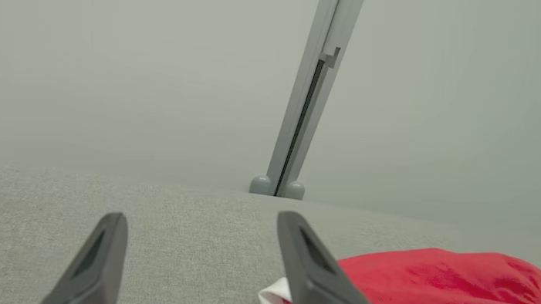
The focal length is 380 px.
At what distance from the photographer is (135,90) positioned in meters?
0.644

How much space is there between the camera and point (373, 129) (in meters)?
0.758

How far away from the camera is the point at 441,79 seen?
0.739 metres

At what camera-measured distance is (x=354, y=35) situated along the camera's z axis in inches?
26.85

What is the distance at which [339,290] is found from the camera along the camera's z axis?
0.077 metres

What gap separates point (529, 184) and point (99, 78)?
89.1cm

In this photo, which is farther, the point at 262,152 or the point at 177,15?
the point at 262,152

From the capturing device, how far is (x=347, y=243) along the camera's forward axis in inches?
14.63

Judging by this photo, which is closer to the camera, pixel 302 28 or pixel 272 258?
pixel 272 258

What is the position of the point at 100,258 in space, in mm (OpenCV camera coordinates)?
(-38, 24, 78)

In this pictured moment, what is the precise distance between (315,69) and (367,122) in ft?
0.472

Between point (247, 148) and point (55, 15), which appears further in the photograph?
point (247, 148)

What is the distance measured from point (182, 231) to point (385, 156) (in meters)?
0.559

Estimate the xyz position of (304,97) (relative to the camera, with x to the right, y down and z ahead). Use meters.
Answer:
(0.060, -0.097, 0.716)

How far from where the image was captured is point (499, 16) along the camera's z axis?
0.712 metres

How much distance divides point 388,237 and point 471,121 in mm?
470

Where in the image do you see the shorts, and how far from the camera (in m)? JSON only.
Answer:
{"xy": [450, 295], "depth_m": 0.248}

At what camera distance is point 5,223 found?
0.261m
